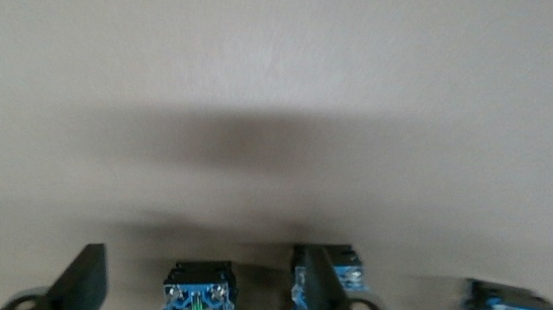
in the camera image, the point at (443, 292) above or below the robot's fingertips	below
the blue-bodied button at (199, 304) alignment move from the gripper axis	left 1 cm, down 4 cm
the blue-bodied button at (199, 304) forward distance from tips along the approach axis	3 cm
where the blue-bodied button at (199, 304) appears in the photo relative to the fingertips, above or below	below
